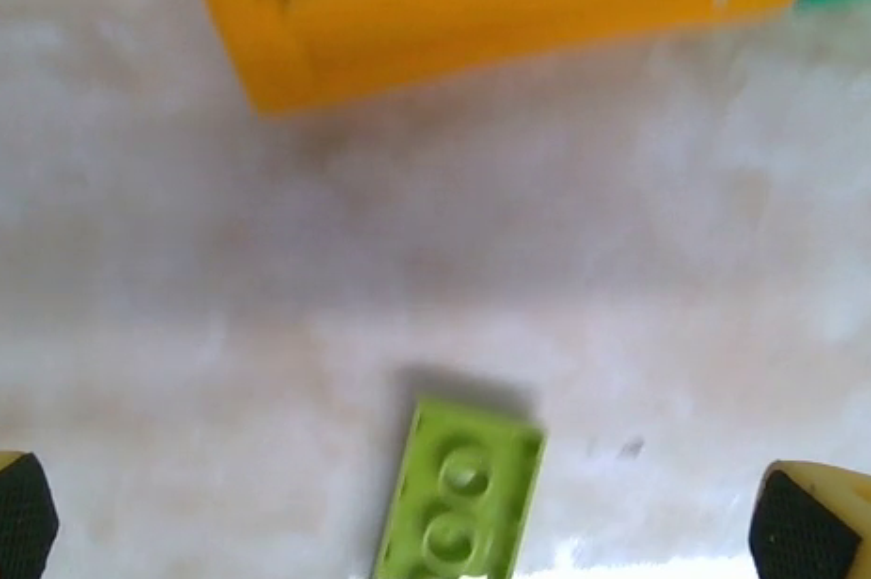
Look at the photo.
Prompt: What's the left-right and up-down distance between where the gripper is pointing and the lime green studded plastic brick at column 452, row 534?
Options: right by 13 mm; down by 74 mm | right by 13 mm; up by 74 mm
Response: right by 13 mm; down by 74 mm

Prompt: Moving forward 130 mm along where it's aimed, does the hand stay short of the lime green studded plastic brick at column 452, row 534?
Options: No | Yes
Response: No

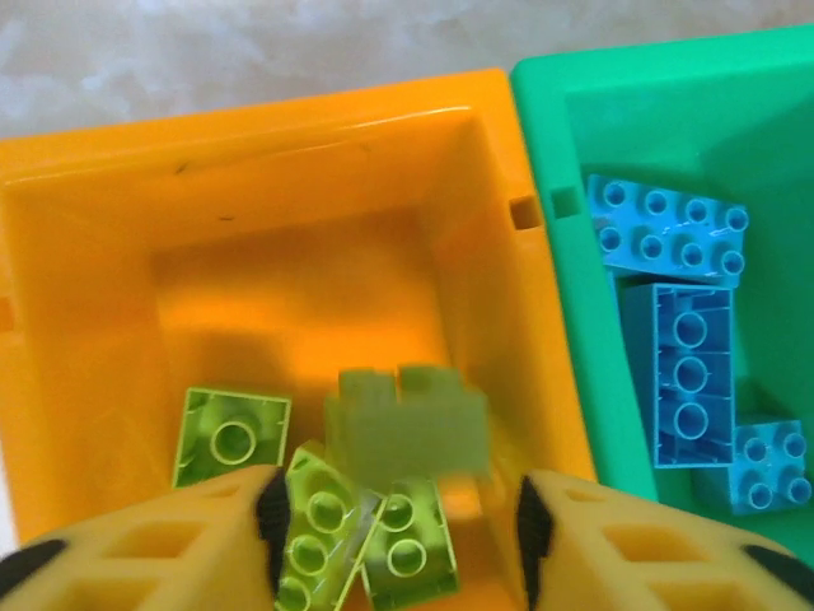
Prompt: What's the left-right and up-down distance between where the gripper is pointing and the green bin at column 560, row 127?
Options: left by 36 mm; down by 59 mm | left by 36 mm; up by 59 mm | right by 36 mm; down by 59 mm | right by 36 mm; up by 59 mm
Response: right by 36 mm; up by 59 mm

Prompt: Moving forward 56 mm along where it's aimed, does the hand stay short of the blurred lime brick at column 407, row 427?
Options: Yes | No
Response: No

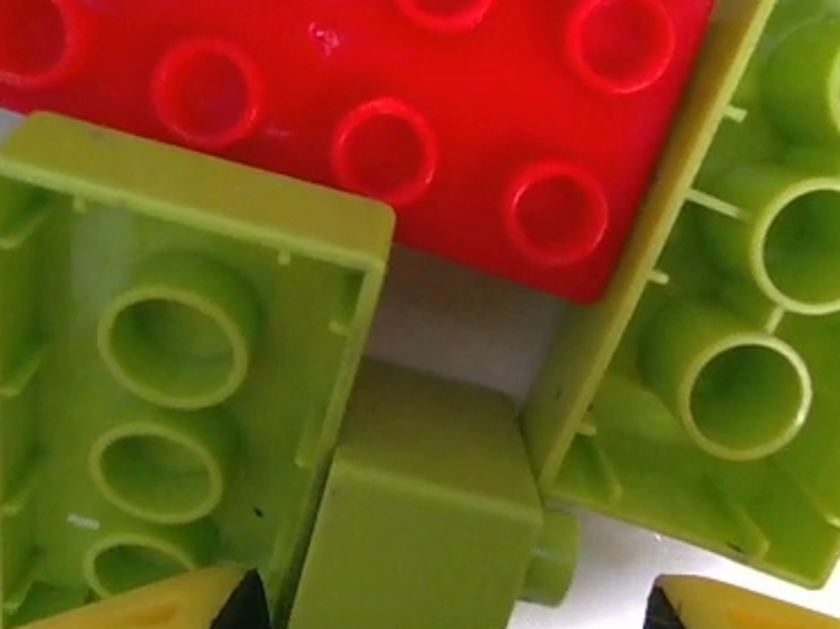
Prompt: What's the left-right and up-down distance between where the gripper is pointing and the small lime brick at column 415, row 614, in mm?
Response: left by 4 mm; up by 10 mm

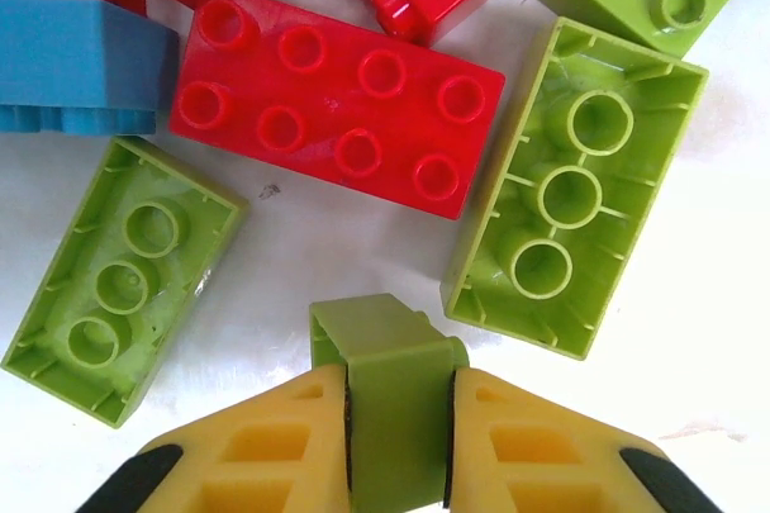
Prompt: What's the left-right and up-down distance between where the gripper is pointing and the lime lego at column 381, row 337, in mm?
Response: left by 3 mm; up by 14 mm

